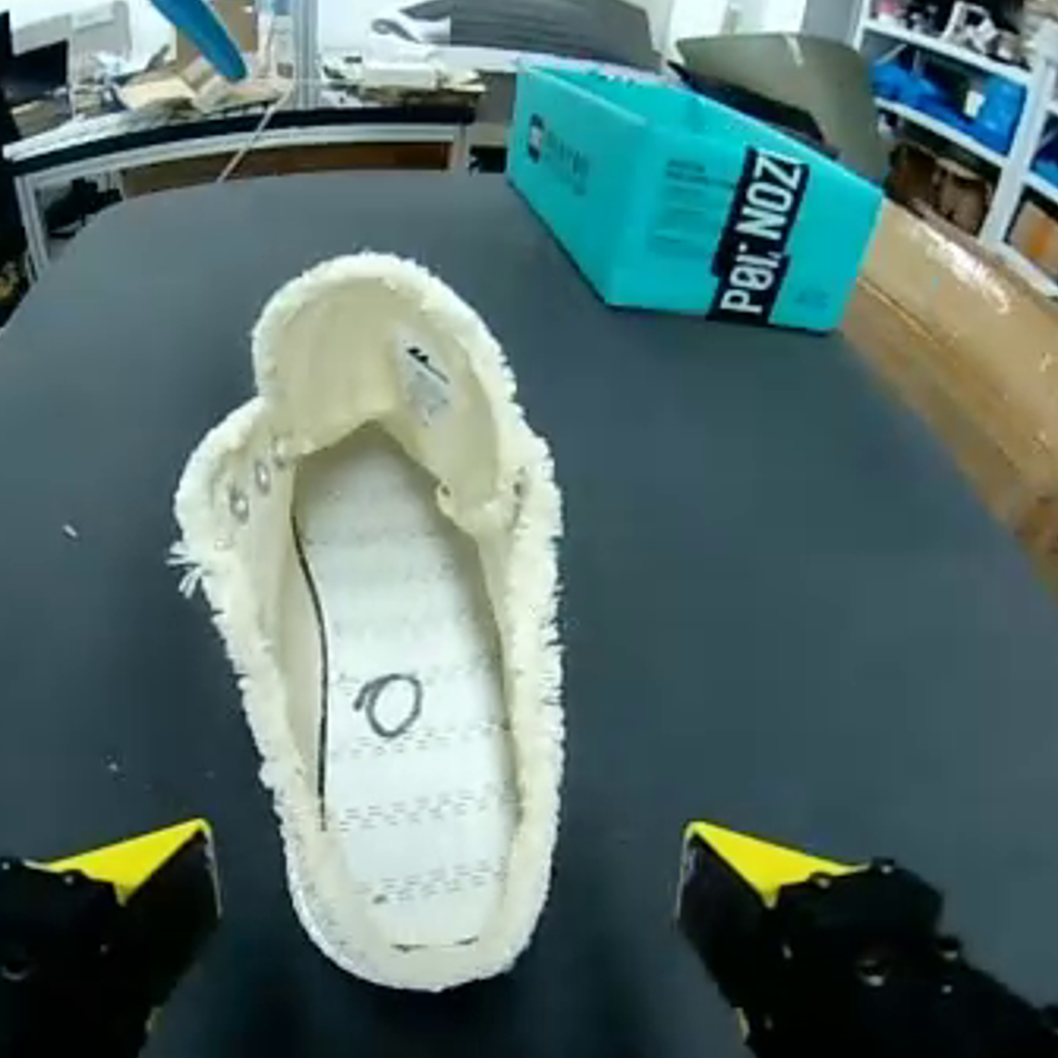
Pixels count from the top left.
Measured across, the white canvas sneaker comes to 8.2cm.
The distance between the lens and the white canvas sneaker is 21.2cm.
The distance between the lens and the shoebox at (678, 199) is 37.8cm.
